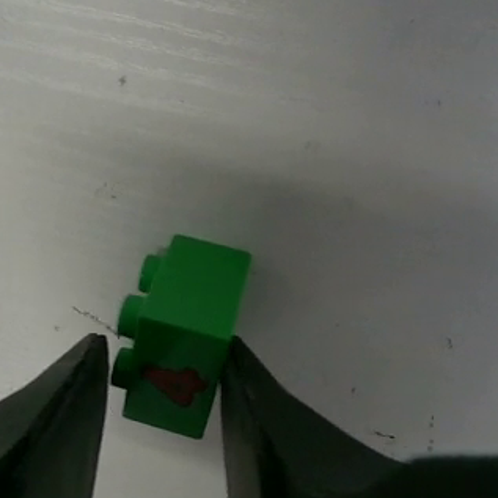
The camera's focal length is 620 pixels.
1. Determine the physical width of the green lego at column 186, row 333. (Unit: inches) Round it. Spell it out.
One inch
2. Tell me the distance between the camera and the green lego at column 186, row 333. (Unit: inches) Round it. Spell it out.
Five inches
